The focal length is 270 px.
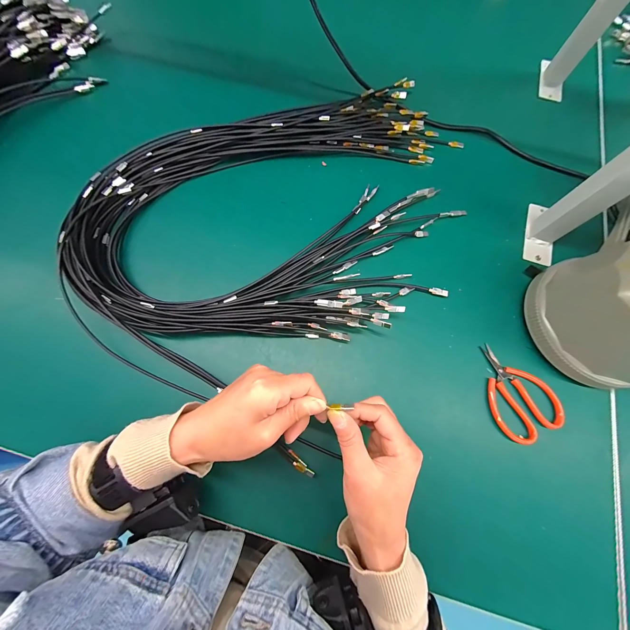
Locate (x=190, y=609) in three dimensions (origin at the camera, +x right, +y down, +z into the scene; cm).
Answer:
(-9.0, 21.3, 19.6)

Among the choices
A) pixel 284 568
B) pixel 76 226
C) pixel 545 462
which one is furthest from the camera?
pixel 76 226

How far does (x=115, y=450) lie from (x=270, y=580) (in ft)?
0.566

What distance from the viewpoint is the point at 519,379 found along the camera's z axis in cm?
33.0

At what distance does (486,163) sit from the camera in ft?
1.414

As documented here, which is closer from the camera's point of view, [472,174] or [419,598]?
[419,598]

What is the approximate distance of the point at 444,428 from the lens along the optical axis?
1.045ft

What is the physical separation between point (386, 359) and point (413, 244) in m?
0.171

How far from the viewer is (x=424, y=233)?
1.276 feet

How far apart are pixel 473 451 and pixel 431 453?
5.2 cm

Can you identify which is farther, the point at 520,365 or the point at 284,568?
the point at 520,365

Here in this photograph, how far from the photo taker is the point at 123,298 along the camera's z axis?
0.333 m

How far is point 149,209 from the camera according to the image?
40.1cm

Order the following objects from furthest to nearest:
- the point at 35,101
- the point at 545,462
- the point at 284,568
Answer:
the point at 35,101 > the point at 545,462 > the point at 284,568

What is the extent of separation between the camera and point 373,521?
0.206 m

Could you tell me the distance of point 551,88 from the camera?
0.475 m

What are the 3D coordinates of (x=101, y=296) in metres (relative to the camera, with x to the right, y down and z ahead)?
(-0.256, -0.023, 0.326)

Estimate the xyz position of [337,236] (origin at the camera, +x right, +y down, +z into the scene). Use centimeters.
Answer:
(3.2, -11.0, 38.0)

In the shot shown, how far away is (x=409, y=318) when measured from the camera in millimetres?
356

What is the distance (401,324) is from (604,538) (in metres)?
0.303

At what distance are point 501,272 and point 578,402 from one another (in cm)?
18.3

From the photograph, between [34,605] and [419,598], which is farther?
[419,598]

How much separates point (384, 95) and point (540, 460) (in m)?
0.574
